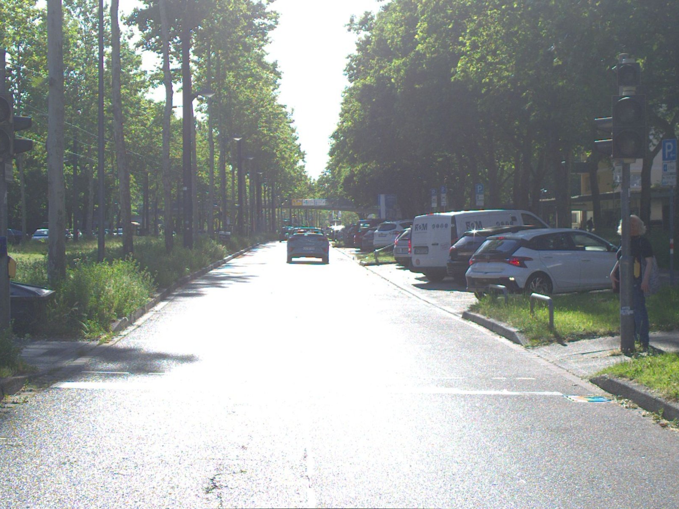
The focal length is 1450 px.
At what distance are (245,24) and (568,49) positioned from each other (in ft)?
75.3

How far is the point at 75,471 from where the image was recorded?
907cm

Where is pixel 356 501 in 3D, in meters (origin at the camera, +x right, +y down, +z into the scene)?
(0.09, 1.37, 8.15)

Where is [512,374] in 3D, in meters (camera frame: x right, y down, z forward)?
(1.84, 1.27, 15.50)

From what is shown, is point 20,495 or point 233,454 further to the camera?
point 233,454

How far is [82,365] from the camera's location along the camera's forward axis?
1540 centimetres

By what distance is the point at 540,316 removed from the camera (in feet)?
69.1

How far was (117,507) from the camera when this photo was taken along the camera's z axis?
793cm

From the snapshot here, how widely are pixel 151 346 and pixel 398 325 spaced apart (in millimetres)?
5575

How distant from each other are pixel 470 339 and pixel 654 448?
32.2 feet

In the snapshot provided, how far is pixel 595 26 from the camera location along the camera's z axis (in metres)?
41.1

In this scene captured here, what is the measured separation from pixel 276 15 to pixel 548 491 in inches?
2476

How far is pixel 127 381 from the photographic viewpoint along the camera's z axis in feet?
46.1

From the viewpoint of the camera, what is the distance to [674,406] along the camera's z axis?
39.7 feet

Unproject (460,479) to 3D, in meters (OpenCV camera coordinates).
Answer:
(0.74, 1.36, 8.90)

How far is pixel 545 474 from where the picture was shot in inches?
358

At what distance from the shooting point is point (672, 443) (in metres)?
10.6

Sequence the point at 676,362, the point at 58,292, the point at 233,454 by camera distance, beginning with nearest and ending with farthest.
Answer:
the point at 233,454, the point at 676,362, the point at 58,292

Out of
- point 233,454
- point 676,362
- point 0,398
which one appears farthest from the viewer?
point 676,362

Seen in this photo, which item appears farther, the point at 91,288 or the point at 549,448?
the point at 91,288

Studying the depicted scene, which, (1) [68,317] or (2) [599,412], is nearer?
(2) [599,412]

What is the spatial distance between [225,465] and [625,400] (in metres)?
5.30

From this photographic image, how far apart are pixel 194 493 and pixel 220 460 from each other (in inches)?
49.6
